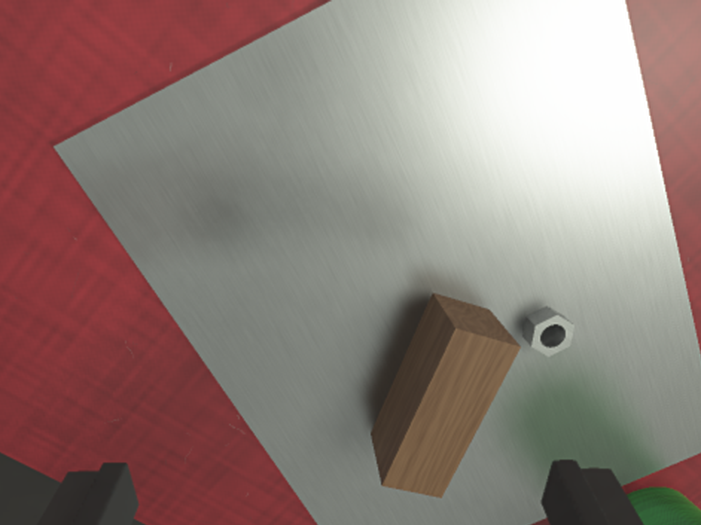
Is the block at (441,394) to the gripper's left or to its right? Should be right.
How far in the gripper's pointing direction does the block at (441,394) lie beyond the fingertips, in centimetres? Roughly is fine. 7 centimetres or so.
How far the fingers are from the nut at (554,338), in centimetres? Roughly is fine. Around 16 centimetres to the nut at (554,338).
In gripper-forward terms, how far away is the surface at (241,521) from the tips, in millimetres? 91 millimetres.
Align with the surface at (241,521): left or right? Left!
